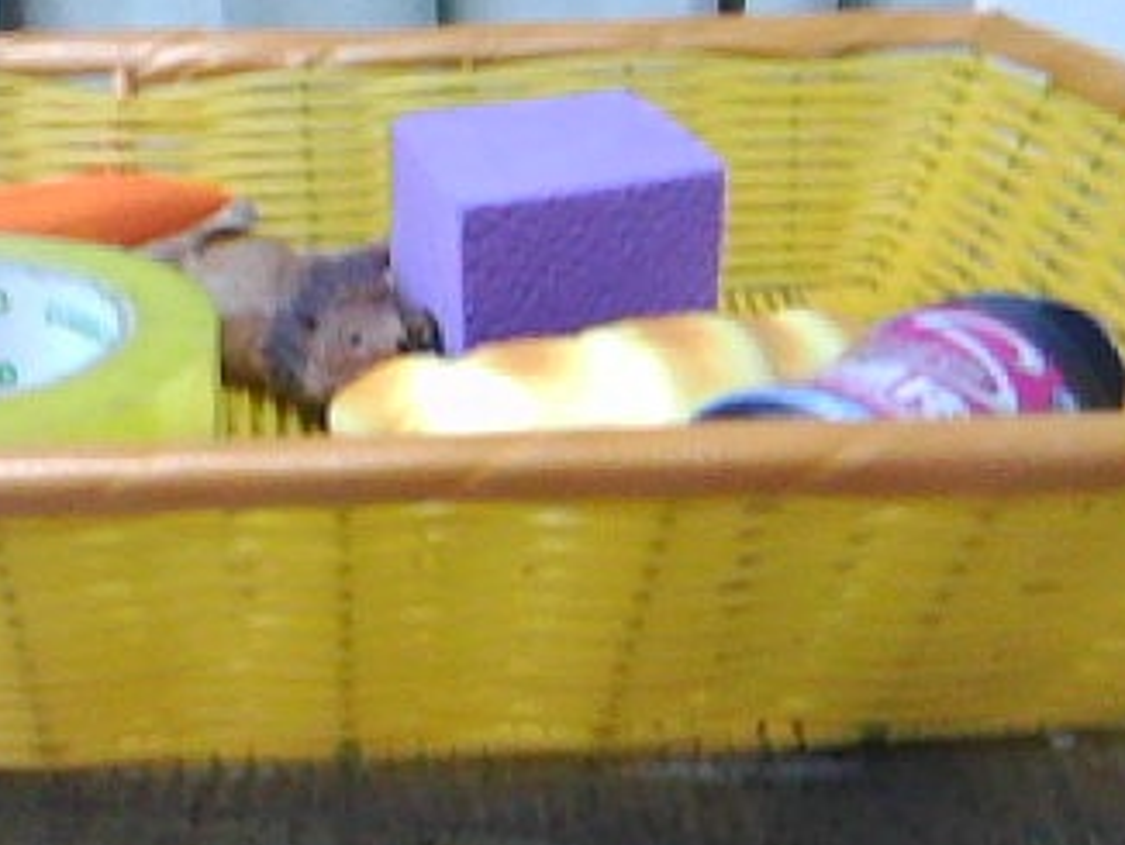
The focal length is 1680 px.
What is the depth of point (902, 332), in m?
0.29
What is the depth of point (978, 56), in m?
0.43
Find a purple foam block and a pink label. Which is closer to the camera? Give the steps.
Purple foam block: pixel (564, 212), depth ≈ 34.5 cm
Pink label: pixel (933, 363), depth ≈ 27.5 cm
Compare the depths: 27.5 < 34.5
Answer: pink label
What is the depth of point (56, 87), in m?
0.45
